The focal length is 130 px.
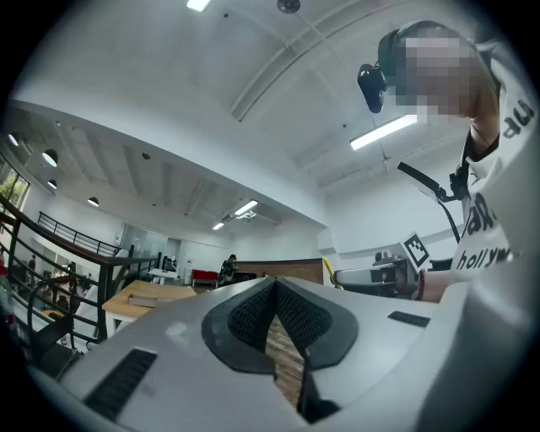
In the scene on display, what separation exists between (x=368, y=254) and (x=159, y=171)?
633.6 centimetres

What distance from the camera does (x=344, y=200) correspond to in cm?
310.8

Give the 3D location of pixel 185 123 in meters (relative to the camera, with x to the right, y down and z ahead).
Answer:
(-1.164, -1.230, 1.283)

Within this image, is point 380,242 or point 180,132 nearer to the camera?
point 180,132

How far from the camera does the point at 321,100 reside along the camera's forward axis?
5.310 ft

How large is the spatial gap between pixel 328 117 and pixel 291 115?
0.684m

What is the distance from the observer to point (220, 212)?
569.5 centimetres

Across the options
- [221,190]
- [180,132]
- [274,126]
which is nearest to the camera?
[180,132]

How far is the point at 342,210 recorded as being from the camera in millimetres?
3080

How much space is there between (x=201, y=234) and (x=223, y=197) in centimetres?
291.2

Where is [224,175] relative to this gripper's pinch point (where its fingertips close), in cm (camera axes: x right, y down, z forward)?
(-60.6, -55.2, 139.5)

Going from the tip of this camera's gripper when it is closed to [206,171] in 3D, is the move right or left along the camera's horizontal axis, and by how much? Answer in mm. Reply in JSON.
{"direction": "left", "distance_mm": 817}

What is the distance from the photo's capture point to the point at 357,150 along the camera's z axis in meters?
2.295

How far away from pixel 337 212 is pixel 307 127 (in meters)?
2.183

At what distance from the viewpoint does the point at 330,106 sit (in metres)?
1.687

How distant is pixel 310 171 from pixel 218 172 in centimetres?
232.8

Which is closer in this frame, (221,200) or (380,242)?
(380,242)

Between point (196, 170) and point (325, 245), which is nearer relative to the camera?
point (196, 170)

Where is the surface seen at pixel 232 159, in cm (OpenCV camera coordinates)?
(-56.3, -78.4, 166.3)

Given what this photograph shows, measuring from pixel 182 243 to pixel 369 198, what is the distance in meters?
7.553

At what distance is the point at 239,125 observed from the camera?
6.329 ft

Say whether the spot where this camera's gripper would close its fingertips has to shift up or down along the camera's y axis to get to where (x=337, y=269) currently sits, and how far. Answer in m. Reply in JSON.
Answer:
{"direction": "down", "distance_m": 1.238}

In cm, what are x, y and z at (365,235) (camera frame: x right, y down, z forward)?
(210.9, 45.8, 250.2)

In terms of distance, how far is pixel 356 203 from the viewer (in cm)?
285.4

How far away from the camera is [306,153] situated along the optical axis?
2.650 m

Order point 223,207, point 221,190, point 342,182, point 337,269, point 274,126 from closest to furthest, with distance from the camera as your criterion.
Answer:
1. point 274,126
2. point 337,269
3. point 342,182
4. point 221,190
5. point 223,207

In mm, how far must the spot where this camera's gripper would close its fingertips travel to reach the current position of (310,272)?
3785
